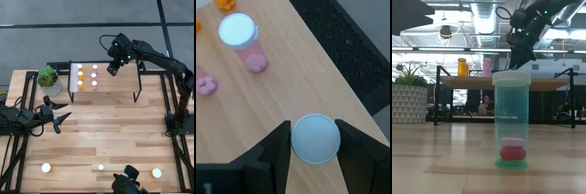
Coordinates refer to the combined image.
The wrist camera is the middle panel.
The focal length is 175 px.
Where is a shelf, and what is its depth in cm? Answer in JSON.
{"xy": [283, 81], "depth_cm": 18.0}
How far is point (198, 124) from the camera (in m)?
0.173
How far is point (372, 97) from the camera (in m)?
0.591
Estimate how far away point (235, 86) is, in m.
0.181
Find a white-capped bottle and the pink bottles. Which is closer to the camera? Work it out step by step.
White-capped bottle: pixel (315, 138), depth ≈ 9.1 cm
Pink bottles: pixel (242, 40), depth ≈ 12.4 cm
Comparison: 9.1 < 12.4
Closer to the camera: white-capped bottle
